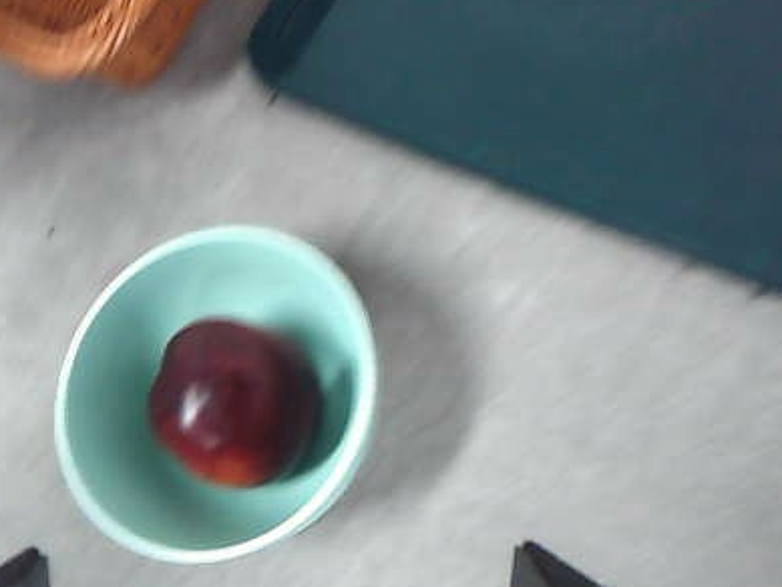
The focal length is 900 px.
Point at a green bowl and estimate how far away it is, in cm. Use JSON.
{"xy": [252, 274], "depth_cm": 35.5}
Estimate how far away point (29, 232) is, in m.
0.435
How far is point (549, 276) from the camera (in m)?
0.338
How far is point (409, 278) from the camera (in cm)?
35.9
